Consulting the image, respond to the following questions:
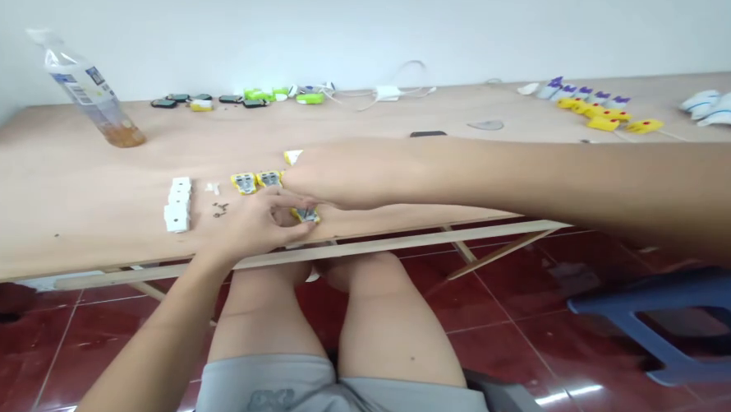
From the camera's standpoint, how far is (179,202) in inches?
12.93

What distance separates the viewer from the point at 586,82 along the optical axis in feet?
2.74

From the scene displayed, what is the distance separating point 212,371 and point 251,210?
0.35 m

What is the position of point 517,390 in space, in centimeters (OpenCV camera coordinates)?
(20.7, 34.0, 37.9)

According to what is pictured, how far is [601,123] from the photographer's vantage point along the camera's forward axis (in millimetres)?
712

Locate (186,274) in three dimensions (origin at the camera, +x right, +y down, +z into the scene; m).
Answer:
(-0.182, 0.091, 0.226)

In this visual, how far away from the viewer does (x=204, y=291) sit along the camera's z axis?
0.23 m

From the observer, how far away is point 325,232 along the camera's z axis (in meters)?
0.35

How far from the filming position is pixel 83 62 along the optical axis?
31.6 centimetres

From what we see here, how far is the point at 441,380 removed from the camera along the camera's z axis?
379mm

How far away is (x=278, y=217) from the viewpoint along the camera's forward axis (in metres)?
0.33

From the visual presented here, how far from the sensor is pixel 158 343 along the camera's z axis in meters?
0.20

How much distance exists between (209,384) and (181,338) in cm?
21.6

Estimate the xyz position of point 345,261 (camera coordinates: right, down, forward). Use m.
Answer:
(-0.055, 0.191, 0.657)
